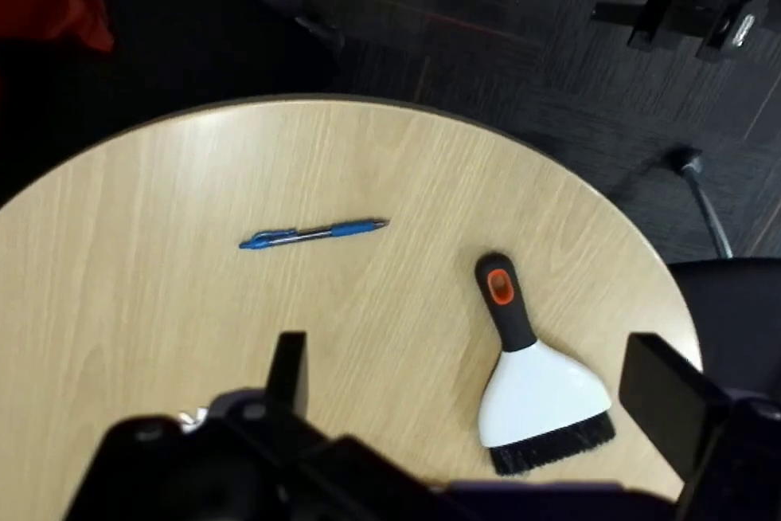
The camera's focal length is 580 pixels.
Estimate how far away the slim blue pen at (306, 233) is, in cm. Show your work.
Physical size ≈ 13.9 cm
Opposite edges: (240, 243), (388, 221)
Size in pixels = √((388 − 240)² + (243 − 221)²) = 150 px
Depth = focal length × physical size / size in pixels = 580 × 13.9 / 150 = 53.7 cm
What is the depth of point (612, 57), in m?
1.119
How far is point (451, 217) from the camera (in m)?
0.545
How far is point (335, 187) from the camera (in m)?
0.523
